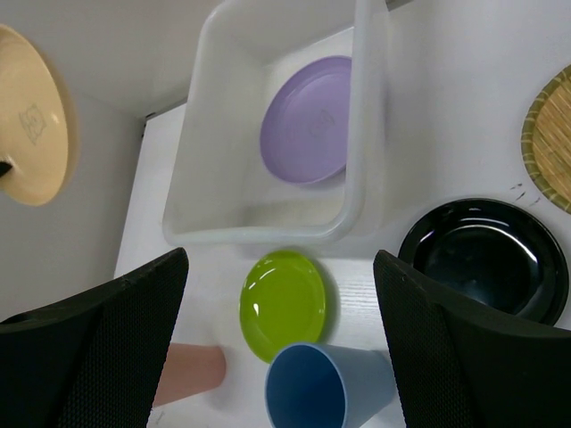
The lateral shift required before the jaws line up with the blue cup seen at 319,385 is 33 mm to the right.
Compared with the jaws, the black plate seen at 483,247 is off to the right.
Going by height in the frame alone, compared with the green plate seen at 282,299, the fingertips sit higher.
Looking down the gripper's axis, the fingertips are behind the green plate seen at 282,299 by 137 mm.
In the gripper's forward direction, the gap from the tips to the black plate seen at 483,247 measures 114 mm.
